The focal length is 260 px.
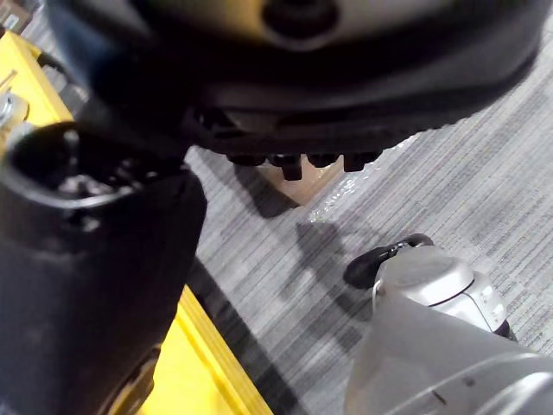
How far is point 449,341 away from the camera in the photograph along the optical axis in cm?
15.4

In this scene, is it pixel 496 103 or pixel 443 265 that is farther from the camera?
pixel 496 103

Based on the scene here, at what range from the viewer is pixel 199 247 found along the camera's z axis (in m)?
0.718

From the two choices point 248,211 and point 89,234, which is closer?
point 89,234

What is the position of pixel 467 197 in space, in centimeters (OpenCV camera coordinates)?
(39.5, -3.3, 55.4)

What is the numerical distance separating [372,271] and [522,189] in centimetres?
34.5

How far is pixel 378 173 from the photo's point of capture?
1.991 ft

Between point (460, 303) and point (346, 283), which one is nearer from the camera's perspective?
point (460, 303)

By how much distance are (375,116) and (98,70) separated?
53 millimetres

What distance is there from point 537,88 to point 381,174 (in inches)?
14.33

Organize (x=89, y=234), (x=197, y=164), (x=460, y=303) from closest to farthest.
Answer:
1. (x=89, y=234)
2. (x=460, y=303)
3. (x=197, y=164)

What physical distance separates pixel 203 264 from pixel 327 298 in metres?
0.337

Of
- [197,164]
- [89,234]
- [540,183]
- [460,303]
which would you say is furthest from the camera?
[197,164]

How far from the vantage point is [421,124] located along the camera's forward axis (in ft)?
0.203

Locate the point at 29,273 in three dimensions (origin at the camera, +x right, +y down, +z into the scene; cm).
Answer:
(-3.6, 0.9, 3.7)

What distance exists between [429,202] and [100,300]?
2.089ft

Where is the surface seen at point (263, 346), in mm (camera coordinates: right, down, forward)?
(-44, 325, 642)

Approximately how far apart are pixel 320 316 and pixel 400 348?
1.547 feet

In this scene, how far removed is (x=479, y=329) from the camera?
6.26 inches

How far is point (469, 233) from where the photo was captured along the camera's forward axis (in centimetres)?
54.7

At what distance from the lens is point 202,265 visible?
70.9 centimetres

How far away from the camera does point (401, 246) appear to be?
555 millimetres

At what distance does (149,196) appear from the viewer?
0.165ft
